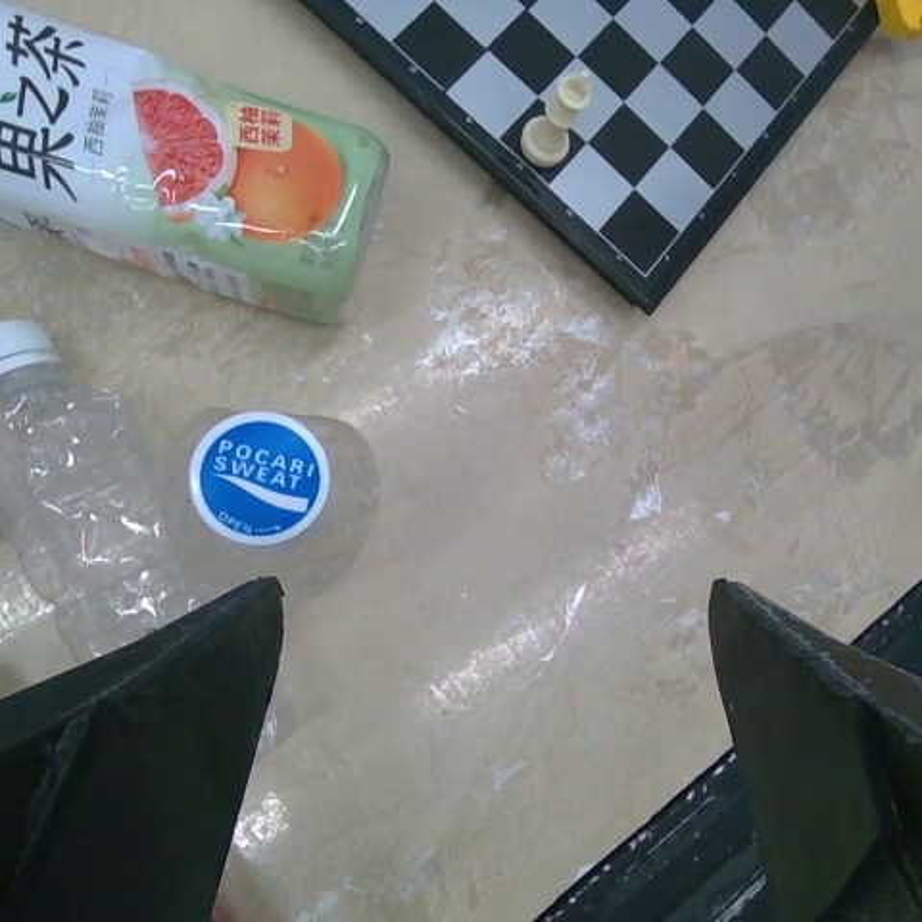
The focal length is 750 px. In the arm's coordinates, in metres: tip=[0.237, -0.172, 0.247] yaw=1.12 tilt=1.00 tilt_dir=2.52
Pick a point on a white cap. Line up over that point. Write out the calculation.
White cap: pixel (10, 348)
Spot straight below the gripper: (389, 579)
Error right in the picture ~ -0.161 m
Error up in the picture ~ 0.094 m
Picture right, in the arm's axes = (cos(yaw), sin(yaw)) = (cos(1.12), sin(1.12)) = (0.436, 0.900)
Picture up, in the arm's axes = (-sin(yaw), cos(yaw)) = (-0.900, 0.436)
Move = error right * picture right + error up * picture up = -0.161 * (0.436, 0.900) + 0.094 * (-0.900, 0.436) = (-0.155, -0.104) m
Goal = tip + move = (0.237, -0.172) + (-0.155, -0.104) = (0.082, -0.276) m
Length of the move = sqrt((-0.155)**2 + (-0.104)**2) = 0.187 m
Lined up before moving (within 0.02 m)? 0.187 >= 0.02, so no
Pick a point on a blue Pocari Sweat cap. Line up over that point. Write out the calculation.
Blue Pocari Sweat cap: pixel (260, 479)
Spot straight below the gripper: (389, 579)
Error right in the picture ~ -0.046 m
Error up in the picture ~ 0.023 m
Picture right, in the arm's axes = (cos(yaw), sin(yaw)) = (cos(1.12), sin(1.12)) = (0.436, 0.900)
Picture up, in the arm's axes = (-sin(yaw), cos(yaw)) = (-0.900, 0.436)
Move = error right * picture right + error up * picture up = -0.046 * (0.436, 0.900) + 0.023 * (-0.900, 0.436) = (-0.041, -0.031) m
Goal = tip + move = (0.237, -0.172) + (-0.041, -0.031) = (0.196, -0.203) m
Length of the move = sqrt((-0.041)**2 + (-0.031)**2) = 0.051 m
Lined up before moving (within 0.02 m)? 0.051 >= 0.02, so no
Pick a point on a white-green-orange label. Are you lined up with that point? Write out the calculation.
White-green-orange label: pixel (158, 164)
Spot straight below the gripper: (389, 579)
Error right in the picture ~ -0.100 m
Error up in the picture ~ 0.158 m
Picture right, in the arm's axes = (cos(yaw), sin(yaw)) = (cos(1.12), sin(1.12)) = (0.436, 0.900)
Picture up, in the arm's axes = (-sin(yaw), cos(yaw)) = (-0.900, 0.436)
Move = error right * picture right + error up * picture up = -0.100 * (0.436, 0.900) + 0.158 * (-0.900, 0.436) = (-0.186, -0.021) m
Goal = tip + move = (0.237, -0.172) + (-0.186, -0.021) = (0.051, -0.193) m
Length of the move = sqrt((-0.186)**2 + (-0.021)**2) = 0.187 m
Lined up (within 0.02 m)? 0.187 >= 0.02, so no
